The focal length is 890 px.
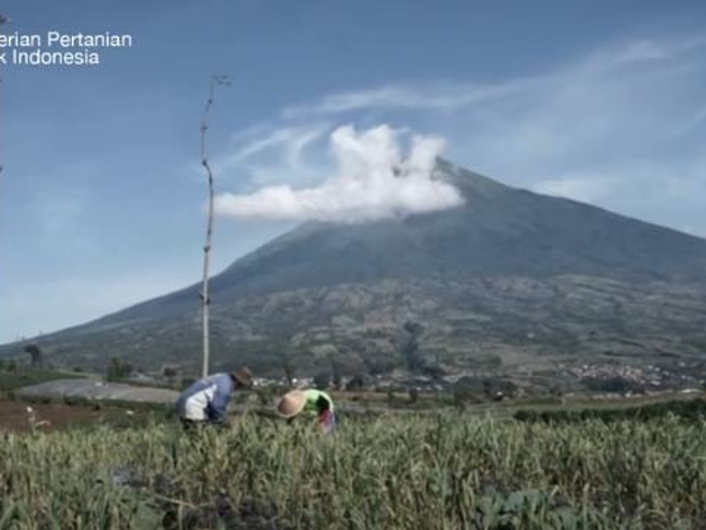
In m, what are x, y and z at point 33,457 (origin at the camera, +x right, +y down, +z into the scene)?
(-3.12, 1.88, 8.69)

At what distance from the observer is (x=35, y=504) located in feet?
23.4

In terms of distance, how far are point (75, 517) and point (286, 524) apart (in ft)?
4.96

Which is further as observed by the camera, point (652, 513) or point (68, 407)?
point (68, 407)

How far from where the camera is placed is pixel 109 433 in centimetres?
1225

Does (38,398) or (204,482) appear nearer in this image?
(204,482)

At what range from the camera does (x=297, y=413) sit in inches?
452

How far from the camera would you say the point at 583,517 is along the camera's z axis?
4899mm

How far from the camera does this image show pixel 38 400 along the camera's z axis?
49317 mm

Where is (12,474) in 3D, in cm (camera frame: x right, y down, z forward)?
(-322, 199, 844)

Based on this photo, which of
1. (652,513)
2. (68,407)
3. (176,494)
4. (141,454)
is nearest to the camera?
(652,513)

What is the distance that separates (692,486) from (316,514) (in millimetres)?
2801

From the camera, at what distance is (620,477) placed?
730 centimetres

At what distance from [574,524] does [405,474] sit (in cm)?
180

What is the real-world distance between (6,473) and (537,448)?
4.95m

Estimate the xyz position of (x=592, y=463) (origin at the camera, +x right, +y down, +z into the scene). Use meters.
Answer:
(2.01, 1.66, 7.49)

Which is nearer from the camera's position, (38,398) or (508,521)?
(508,521)

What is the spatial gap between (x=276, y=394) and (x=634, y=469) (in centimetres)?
5466

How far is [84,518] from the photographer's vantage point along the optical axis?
6049mm

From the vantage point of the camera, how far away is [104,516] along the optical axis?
5.97 m

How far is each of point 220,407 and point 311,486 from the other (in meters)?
5.11

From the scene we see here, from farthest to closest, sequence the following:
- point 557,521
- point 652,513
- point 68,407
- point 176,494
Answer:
point 68,407, point 176,494, point 652,513, point 557,521

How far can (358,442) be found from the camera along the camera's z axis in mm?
8594
